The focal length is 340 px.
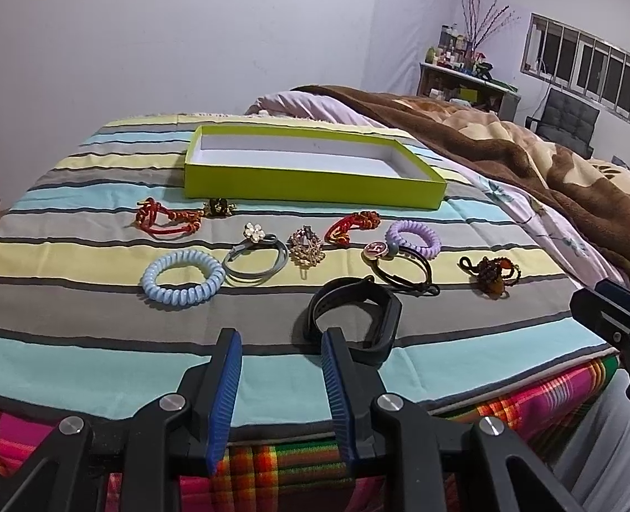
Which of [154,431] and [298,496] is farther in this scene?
[298,496]

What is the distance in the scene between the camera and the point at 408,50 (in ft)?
6.831

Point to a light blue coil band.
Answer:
[183,276]

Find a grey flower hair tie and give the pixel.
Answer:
(256, 252)

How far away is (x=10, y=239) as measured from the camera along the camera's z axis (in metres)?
0.207

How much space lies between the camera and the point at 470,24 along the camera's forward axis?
214.8 centimetres

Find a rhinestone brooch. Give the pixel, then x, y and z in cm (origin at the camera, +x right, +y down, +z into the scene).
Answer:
[306, 246], at (-0.7, -0.8, 27.1)

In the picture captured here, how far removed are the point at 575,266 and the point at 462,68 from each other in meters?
2.371

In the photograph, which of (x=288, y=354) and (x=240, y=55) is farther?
(x=240, y=55)

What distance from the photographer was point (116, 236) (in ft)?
0.789

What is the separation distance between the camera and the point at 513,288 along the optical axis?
26.9 cm

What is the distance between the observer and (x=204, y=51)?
1219 millimetres

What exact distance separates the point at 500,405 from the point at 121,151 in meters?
0.485

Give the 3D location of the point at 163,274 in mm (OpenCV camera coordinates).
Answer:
(-103, 13, 217)

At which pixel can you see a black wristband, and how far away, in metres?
[355, 318], 0.213 metres

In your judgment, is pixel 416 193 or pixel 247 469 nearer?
pixel 247 469

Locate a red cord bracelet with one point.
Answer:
(163, 216)

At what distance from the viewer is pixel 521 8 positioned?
1791mm

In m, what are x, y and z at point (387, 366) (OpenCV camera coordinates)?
(0.042, 0.062, 0.183)

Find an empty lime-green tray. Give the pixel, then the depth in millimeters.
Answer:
[310,189], 326 millimeters

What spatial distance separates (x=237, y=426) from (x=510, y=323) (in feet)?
0.685

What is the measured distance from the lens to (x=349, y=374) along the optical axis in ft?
0.300

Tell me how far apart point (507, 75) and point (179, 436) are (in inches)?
118.43
